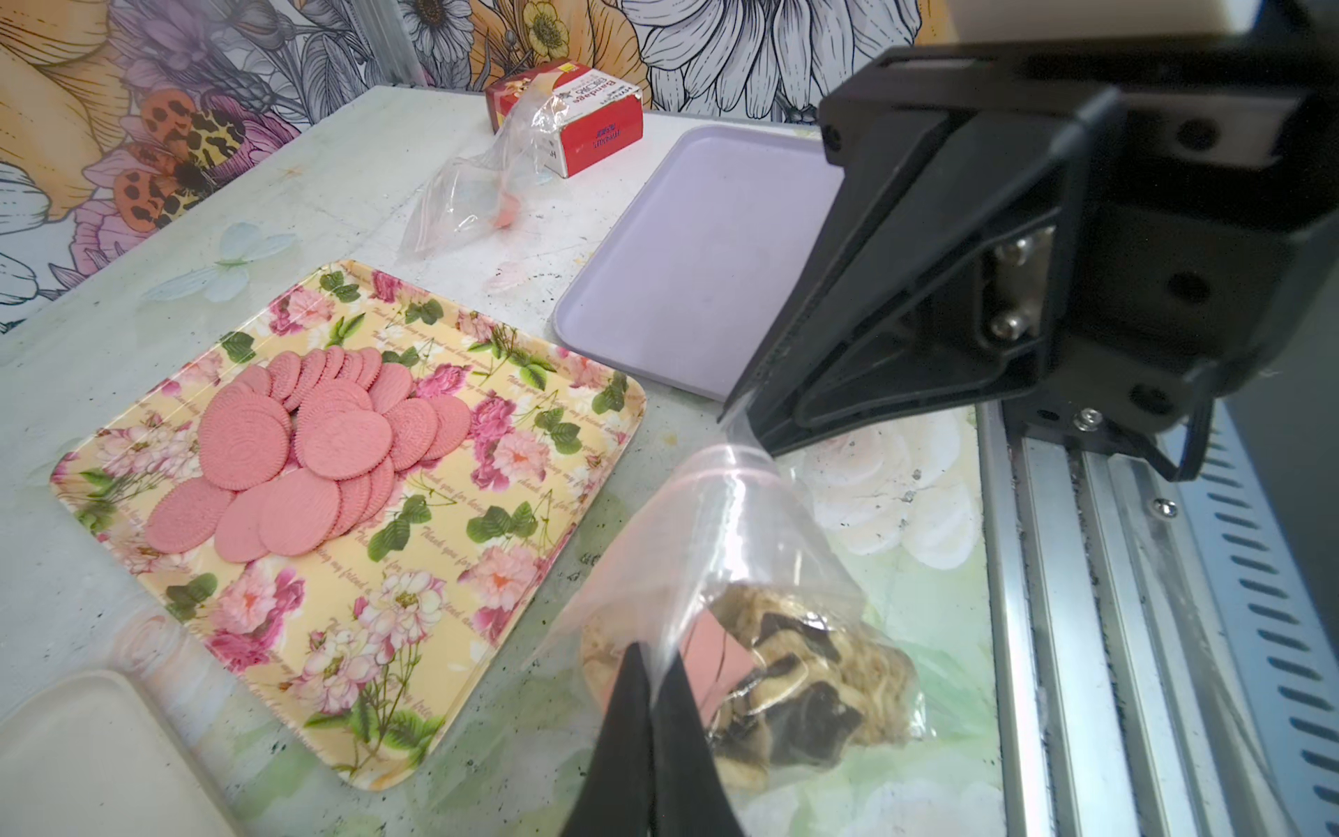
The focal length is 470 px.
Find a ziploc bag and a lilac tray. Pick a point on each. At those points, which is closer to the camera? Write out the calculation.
Ziploc bag: pixel (467, 204), depth: about 44.1 cm
Lilac tray: pixel (671, 303), depth: about 34.4 cm
Depths: 34.4 < 44.1
Answer: lilac tray
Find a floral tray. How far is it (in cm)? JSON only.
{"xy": [360, 632], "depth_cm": 22.5}
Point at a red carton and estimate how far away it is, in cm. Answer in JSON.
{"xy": [602, 102], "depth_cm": 45.2}
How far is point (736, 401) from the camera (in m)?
0.113
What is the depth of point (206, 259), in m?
0.415
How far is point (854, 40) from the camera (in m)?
0.499
